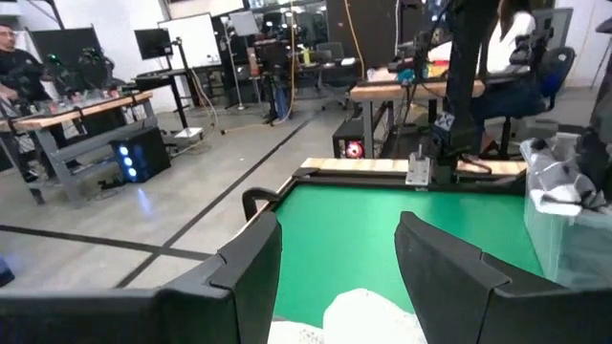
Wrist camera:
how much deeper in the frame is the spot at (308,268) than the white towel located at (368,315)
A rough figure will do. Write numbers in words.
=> Nineteen centimetres
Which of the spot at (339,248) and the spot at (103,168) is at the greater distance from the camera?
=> The spot at (103,168)
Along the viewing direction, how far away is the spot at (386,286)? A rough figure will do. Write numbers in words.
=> Forty-eight centimetres
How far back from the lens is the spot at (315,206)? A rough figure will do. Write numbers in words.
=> Seventy-three centimetres
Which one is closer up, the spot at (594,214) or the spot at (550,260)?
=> The spot at (594,214)
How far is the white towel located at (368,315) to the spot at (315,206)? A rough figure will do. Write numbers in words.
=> Thirty-nine centimetres
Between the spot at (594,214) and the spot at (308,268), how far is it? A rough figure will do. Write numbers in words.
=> Forty centimetres
